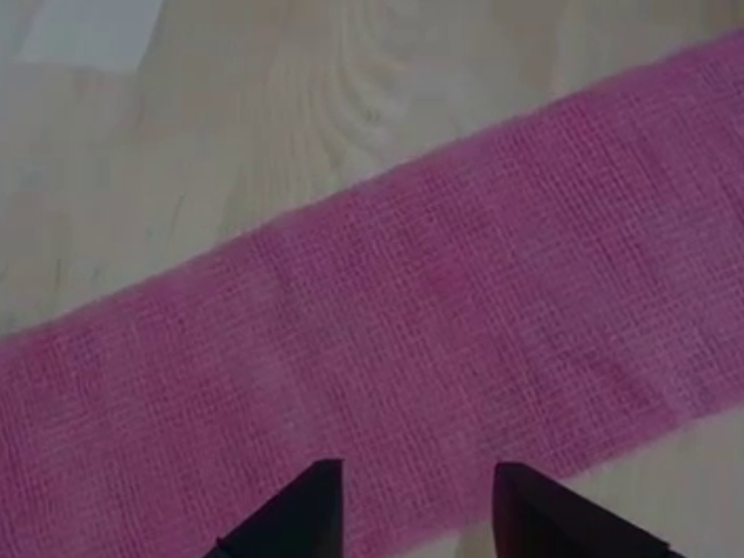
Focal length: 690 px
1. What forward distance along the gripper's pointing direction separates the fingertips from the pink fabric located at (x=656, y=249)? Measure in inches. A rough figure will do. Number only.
4
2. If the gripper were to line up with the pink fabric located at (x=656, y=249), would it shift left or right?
right
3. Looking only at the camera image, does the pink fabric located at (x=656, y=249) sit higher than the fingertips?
yes
